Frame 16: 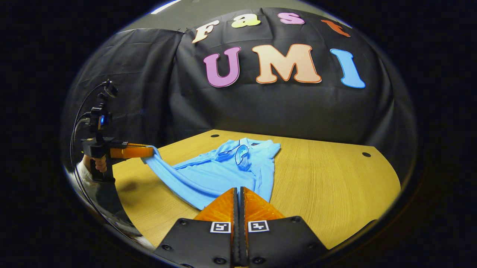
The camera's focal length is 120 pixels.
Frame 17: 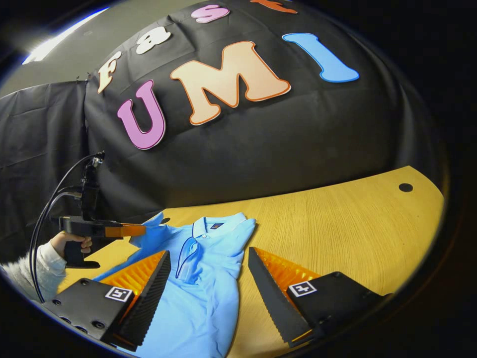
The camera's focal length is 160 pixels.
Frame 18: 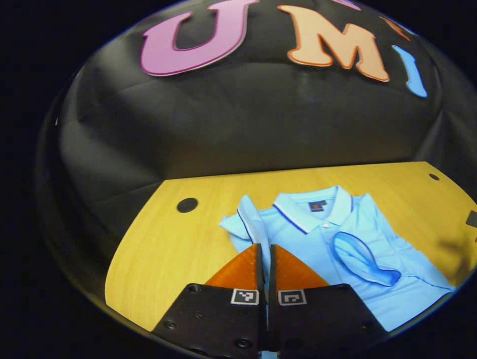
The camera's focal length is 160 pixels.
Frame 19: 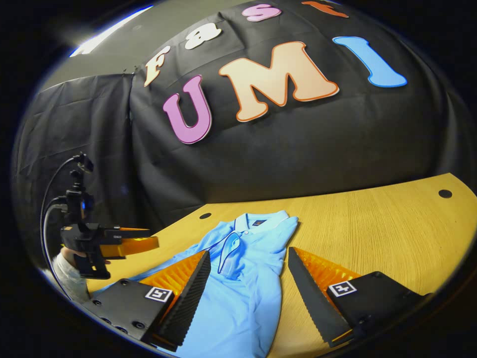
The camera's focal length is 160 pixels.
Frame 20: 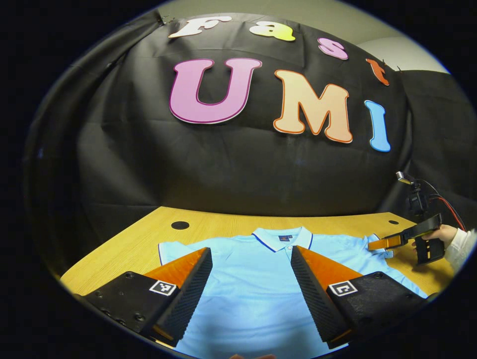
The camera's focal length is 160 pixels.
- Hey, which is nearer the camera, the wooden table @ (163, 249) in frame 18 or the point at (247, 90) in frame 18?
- the wooden table @ (163, 249) in frame 18
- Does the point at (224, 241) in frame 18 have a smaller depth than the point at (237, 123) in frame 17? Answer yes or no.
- yes
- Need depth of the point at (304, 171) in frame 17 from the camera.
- roughly 491 mm
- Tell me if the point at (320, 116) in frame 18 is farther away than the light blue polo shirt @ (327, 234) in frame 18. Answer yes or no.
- yes
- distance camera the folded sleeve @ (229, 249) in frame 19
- roughly 324 mm
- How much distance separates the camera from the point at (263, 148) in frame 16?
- roughly 490 mm
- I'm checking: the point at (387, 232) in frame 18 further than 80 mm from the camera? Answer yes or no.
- yes
